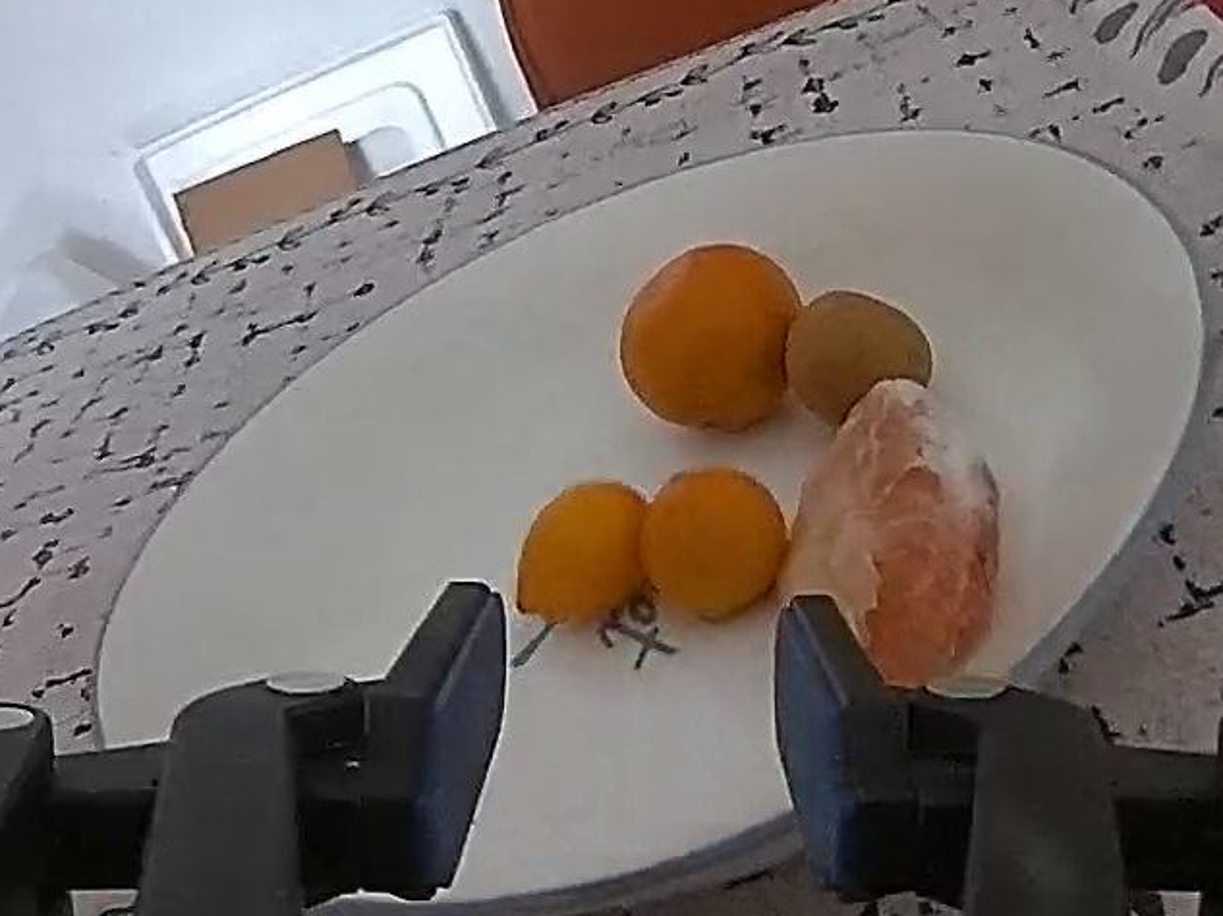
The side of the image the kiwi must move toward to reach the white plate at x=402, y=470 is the left.
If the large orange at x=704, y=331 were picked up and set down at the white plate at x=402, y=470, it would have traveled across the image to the left.
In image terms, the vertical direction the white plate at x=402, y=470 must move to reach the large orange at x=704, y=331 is up.
